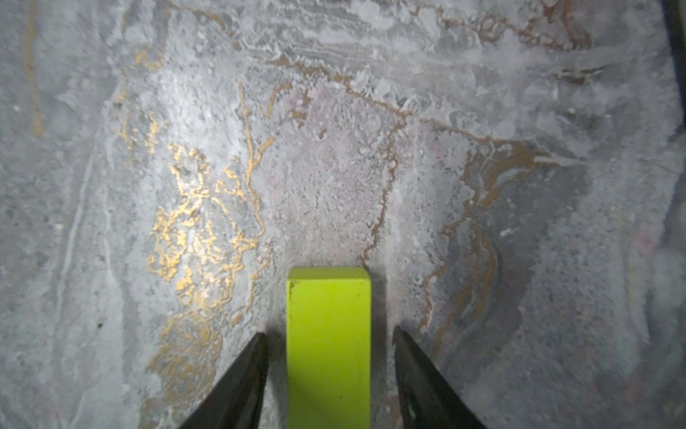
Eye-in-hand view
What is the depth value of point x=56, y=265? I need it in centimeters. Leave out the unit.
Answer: 9.3
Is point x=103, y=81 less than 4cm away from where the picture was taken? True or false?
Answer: false
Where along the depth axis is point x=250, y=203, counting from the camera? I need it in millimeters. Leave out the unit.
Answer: 93
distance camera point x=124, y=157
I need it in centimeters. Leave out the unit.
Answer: 9.1
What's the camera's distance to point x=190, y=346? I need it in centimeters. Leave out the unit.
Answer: 9.6
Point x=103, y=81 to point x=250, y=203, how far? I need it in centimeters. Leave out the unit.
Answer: 6.9
